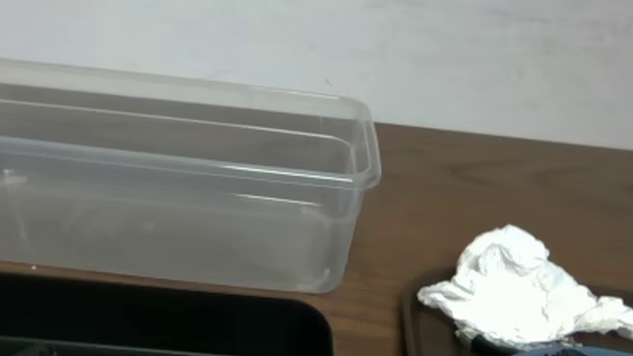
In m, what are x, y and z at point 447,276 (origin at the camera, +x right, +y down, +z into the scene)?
(0.095, 0.072, 0.377)

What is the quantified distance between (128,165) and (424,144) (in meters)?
0.373

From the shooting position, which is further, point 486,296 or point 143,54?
point 143,54

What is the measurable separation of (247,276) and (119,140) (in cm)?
15.2

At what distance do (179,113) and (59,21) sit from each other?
0.879 feet

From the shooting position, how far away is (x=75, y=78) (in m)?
0.401

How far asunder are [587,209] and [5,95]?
20.64 inches

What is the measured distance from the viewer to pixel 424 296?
32.5cm

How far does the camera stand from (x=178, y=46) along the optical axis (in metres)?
0.572

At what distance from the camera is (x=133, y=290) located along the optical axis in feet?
0.911

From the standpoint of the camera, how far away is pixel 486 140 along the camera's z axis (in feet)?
2.011

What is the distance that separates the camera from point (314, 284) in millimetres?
348

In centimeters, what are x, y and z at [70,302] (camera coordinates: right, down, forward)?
(-13.7, 7.0, 27.9)

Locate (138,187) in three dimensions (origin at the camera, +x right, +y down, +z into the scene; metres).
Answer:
(-0.107, 0.006, 0.306)

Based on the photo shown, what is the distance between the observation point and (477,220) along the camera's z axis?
456mm

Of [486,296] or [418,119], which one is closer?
[486,296]

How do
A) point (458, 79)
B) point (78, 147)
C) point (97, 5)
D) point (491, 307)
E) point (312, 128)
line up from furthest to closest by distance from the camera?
1. point (458, 79)
2. point (97, 5)
3. point (312, 128)
4. point (491, 307)
5. point (78, 147)

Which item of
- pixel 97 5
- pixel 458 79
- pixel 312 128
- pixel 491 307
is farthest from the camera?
pixel 458 79

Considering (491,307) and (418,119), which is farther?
(418,119)

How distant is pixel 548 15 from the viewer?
1.868ft

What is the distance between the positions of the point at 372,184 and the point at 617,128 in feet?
1.583

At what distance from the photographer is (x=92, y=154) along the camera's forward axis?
0.288m

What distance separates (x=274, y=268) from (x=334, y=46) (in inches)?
12.51
